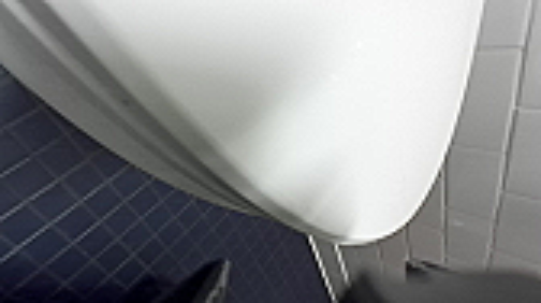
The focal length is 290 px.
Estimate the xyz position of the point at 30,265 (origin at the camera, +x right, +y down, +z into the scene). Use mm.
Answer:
(-361, 164, 437)

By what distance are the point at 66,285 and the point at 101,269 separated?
55 mm

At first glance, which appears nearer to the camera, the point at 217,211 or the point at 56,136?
the point at 56,136

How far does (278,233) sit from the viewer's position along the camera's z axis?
2.818 feet

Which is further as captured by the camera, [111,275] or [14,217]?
[111,275]

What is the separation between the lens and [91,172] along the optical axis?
0.476 meters

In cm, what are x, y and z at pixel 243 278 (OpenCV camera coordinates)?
(-6.2, 32.7, 78.3)

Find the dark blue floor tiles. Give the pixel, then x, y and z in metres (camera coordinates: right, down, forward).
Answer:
(78, 230), at (-0.312, 0.119, 0.476)

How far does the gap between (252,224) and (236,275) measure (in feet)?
0.461

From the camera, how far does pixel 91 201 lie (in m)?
0.483

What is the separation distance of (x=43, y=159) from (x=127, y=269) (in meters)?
0.249

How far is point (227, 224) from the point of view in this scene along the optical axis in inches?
27.95

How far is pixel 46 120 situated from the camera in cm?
42.0

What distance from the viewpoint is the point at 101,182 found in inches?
19.27

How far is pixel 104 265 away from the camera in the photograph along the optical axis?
51.5 centimetres

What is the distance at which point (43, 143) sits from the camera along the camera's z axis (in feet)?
1.388

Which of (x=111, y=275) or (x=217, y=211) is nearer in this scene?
(x=111, y=275)

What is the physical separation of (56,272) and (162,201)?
7.91 inches
